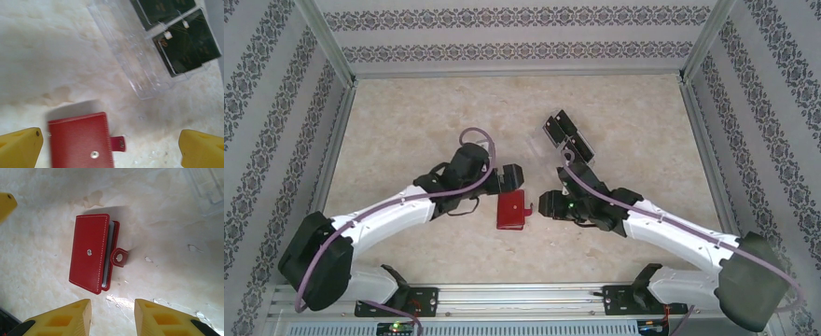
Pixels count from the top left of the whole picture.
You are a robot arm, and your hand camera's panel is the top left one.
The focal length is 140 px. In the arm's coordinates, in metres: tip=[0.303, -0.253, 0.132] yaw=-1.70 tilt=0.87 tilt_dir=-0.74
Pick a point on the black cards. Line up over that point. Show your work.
Black cards: at (185, 49)
Where the gripper would land: (67, 126)
Error right in the image ≈ 0.171 m
Error up in the image ≈ 0.125 m
Image right, in the arm's axes = (cos(yaw), sin(yaw)) = (cos(-1.70), sin(-1.70)) = (-0.129, -0.992)
Image up, in the arm's axes = (-sin(yaw), cos(yaw)) = (0.992, -0.129)
Move = error right × image right + error up × image up = 0.171 × (-0.129, -0.992) + 0.125 × (0.992, -0.129) = (0.102, -0.186) m
New position = tip + move = (0.303, -0.253) + (0.102, -0.186) = (0.405, -0.439) m
Length of the move = √(0.102² + (-0.186)²) = 0.212 m
Lined up already (within 0.02 m)? 0.212 ≥ 0.02, so no
